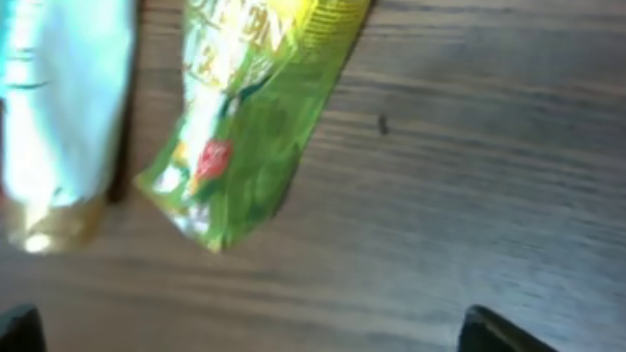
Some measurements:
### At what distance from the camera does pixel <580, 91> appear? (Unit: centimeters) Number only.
17.6

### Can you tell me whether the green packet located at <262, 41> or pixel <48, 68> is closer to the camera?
green packet located at <262, 41>

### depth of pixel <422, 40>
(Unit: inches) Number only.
7.5

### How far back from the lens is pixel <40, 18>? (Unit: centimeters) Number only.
20.0

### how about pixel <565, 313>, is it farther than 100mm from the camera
Yes

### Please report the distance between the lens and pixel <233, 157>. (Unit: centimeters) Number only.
19.2

